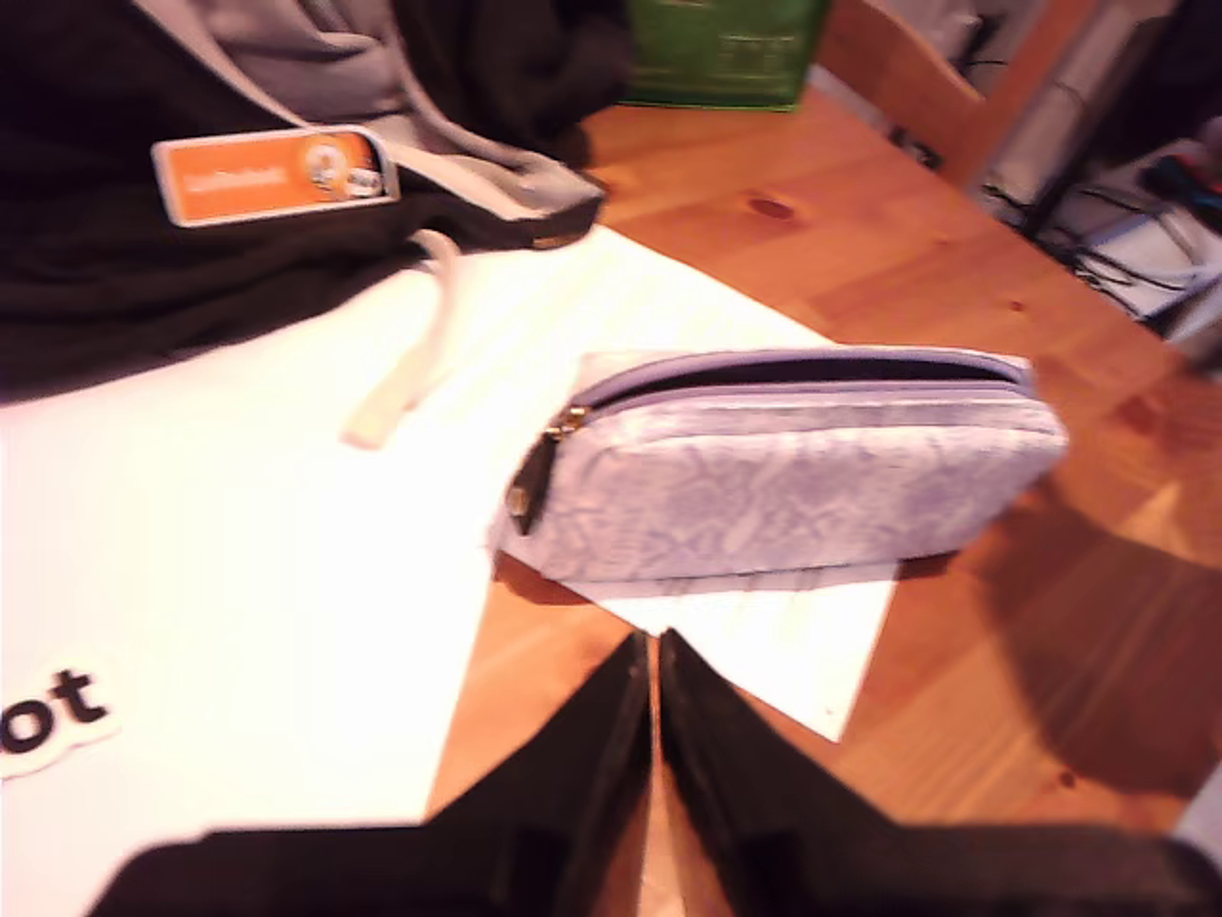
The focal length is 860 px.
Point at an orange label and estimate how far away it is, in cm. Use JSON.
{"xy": [273, 172], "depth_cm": 39.5}
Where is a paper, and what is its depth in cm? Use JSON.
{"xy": [277, 583], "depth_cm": 28.1}
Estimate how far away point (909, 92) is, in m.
0.679
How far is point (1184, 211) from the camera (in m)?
1.467
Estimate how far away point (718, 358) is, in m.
0.262
